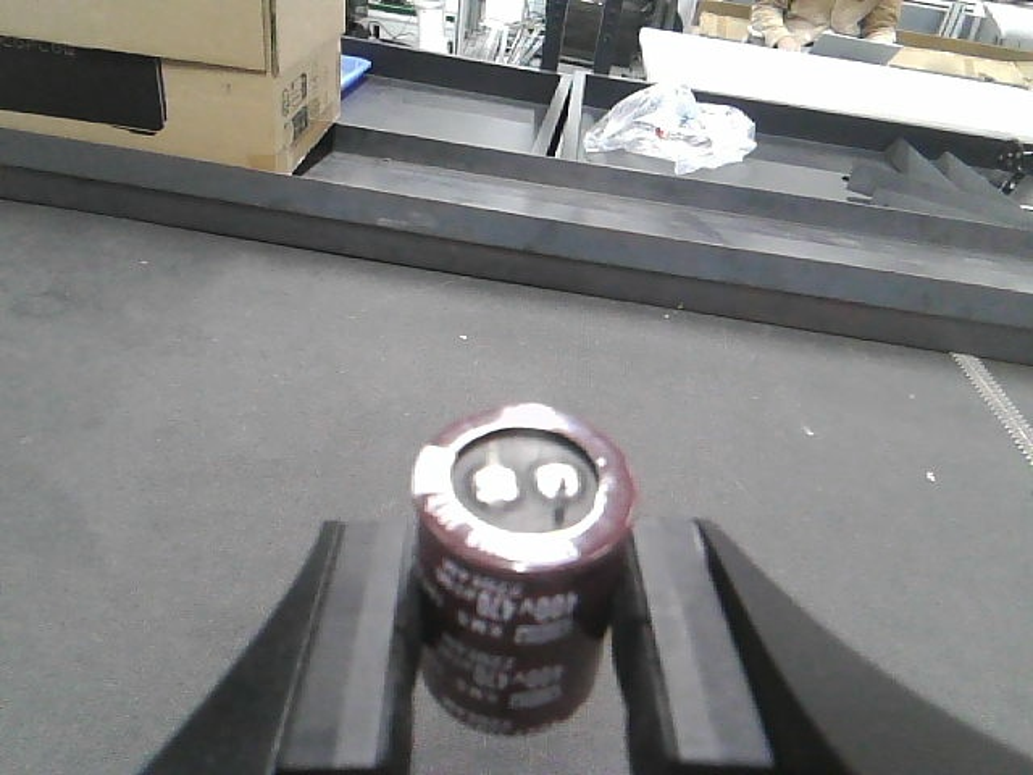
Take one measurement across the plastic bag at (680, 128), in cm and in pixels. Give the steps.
Actual size ≈ 27.3 cm
Endpoints: (609, 111), (754, 146)
Apparent size = √((754 - 609)² + (146 - 111)²) = 149 px
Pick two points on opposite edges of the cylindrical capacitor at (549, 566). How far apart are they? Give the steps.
Actual size ≈ 2.7 cm
Endpoints: (419, 574), (622, 563)
Apparent size = √((622 - 419)² + (574 - 563)²) = 203 px
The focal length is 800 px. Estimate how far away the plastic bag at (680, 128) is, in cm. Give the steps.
Distance = focal length × actual size / apparent size = 800 × 27.3 / 149 = 146.6 cm
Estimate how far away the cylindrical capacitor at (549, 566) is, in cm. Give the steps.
Distance = focal length × actual size / apparent size = 800 × 2.7 / 203 = 10.6 cm
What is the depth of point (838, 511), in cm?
59.4
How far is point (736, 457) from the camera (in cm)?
63.3
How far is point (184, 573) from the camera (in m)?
0.472
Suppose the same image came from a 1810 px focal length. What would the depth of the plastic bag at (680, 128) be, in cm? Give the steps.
Distance = focal length × actual size / apparent size = 1810 × 27.3 / 149 = 331.6 cm
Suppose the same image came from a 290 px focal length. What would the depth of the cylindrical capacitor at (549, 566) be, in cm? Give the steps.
Distance = focal length × actual size / apparent size = 290 × 2.7 / 203 = 3.9 cm
